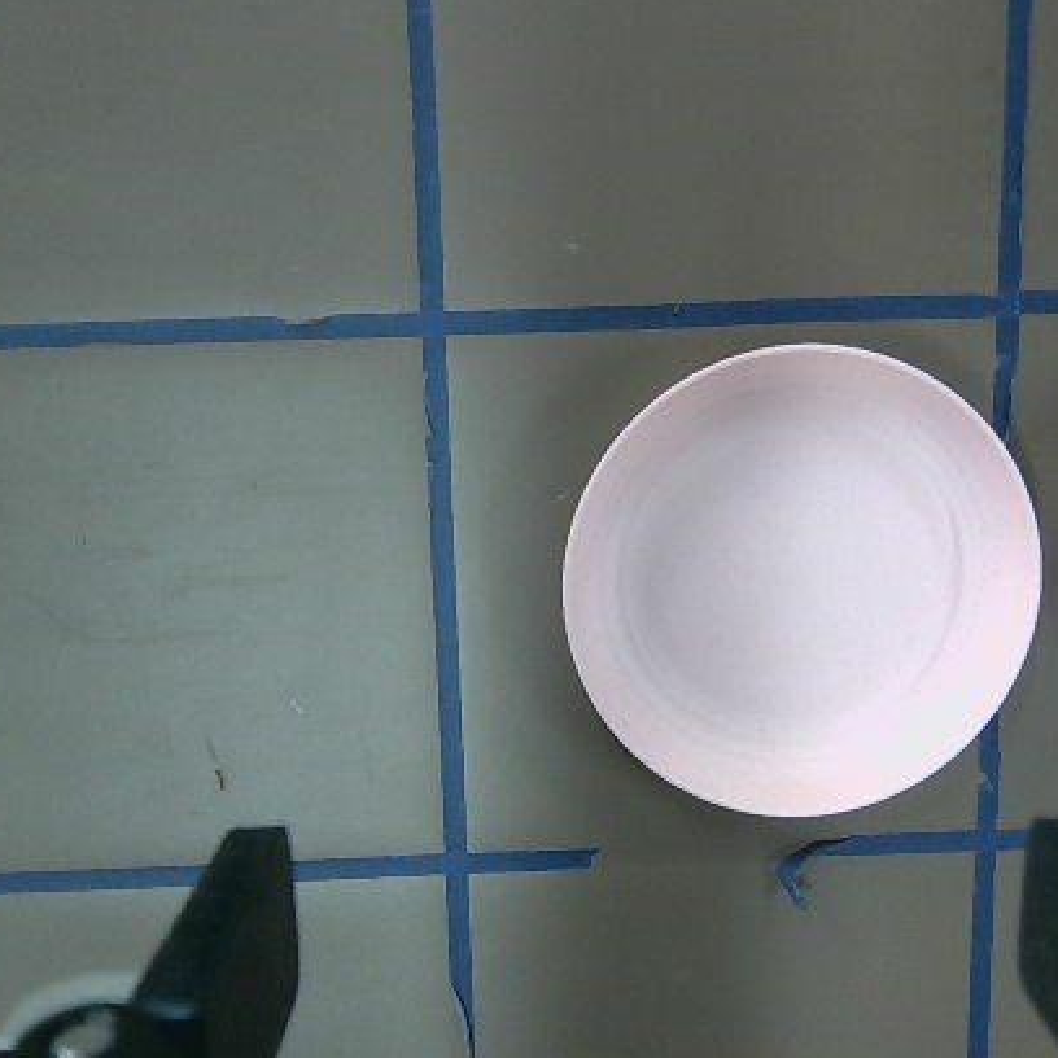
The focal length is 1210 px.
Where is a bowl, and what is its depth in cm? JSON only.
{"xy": [802, 553], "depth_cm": 51.8}
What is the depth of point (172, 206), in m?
0.487
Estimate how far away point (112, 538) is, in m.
0.511
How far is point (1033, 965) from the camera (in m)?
0.143
